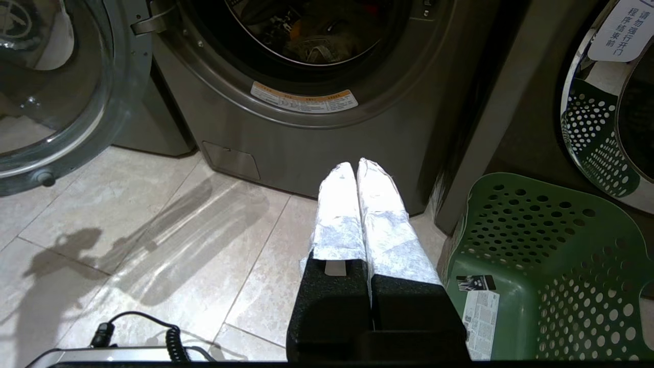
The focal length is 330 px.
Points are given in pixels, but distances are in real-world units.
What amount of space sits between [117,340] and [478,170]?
35.38 inches

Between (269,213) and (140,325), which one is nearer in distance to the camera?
(140,325)

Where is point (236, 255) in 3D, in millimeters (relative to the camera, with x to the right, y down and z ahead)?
(-249, 190, 881)

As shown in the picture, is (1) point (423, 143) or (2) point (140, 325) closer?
(1) point (423, 143)

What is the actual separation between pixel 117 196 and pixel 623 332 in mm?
1236

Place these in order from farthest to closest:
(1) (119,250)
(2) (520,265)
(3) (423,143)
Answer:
(1) (119,250) → (2) (520,265) → (3) (423,143)

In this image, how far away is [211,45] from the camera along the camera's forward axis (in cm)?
69.7

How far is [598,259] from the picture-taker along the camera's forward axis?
0.60 meters

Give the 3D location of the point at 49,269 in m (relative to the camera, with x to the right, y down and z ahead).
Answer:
(-0.757, 0.229, 0.876)

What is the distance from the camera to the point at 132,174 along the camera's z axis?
1.06 meters

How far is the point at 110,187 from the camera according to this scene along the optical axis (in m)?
1.03

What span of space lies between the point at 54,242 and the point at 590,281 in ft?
4.30

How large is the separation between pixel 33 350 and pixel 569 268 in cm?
121.1

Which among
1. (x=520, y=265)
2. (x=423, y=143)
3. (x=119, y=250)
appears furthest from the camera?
(x=119, y=250)

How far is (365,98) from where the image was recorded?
65.9 cm

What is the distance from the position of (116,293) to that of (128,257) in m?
0.10

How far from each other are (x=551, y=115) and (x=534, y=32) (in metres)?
0.14

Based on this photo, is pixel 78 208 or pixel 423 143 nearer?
pixel 423 143

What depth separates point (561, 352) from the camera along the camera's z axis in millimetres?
602

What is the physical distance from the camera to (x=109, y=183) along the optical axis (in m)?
1.04

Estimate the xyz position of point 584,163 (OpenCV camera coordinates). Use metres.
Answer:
(0.421, -0.035, 0.532)

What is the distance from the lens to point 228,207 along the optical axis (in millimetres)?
975

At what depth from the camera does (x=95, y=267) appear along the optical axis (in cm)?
87.5
